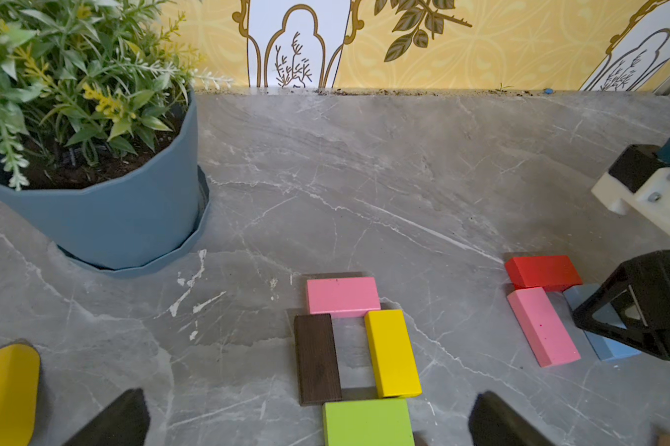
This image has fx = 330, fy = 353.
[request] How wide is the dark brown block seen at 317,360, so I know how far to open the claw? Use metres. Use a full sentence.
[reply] The true width of the dark brown block seen at 317,360 is 0.030m.
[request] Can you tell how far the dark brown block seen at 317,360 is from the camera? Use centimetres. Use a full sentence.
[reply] Looking through the camera, the dark brown block seen at 317,360 is about 24.8cm away.
